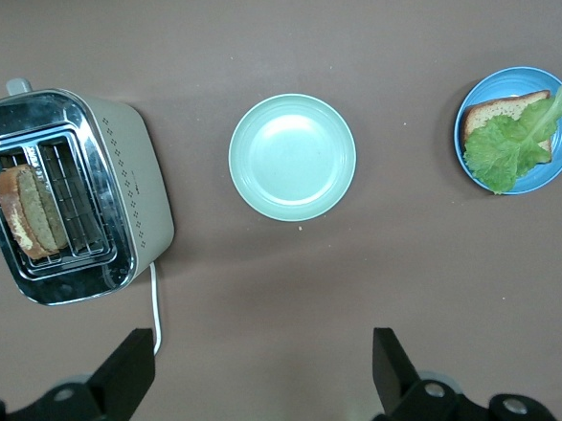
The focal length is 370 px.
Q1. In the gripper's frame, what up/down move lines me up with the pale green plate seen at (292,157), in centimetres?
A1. 8.5 cm up

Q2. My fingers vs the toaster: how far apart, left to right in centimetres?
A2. 18.7 cm to the left

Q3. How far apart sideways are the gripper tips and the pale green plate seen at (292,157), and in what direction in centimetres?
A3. 1.6 cm to the right

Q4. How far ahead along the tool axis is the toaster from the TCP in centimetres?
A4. 33.9 cm

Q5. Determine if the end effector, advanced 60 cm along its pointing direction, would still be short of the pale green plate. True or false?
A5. false

